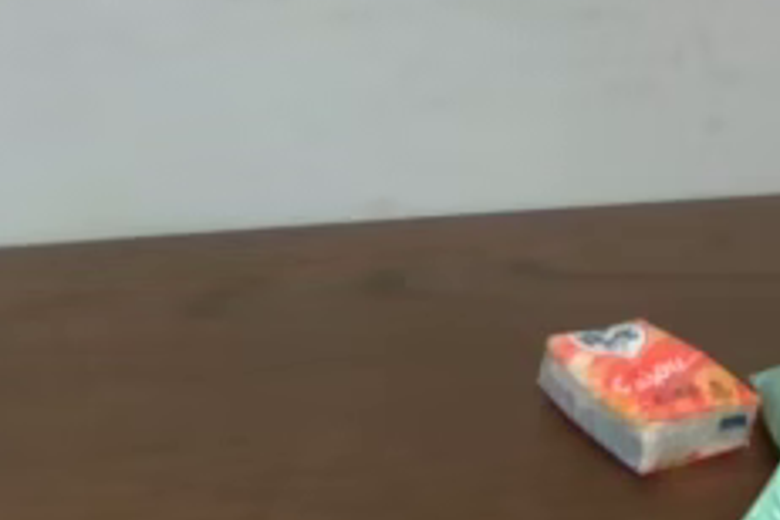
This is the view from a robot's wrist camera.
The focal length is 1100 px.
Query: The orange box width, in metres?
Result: 0.081 m
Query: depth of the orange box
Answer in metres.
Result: 0.429 m
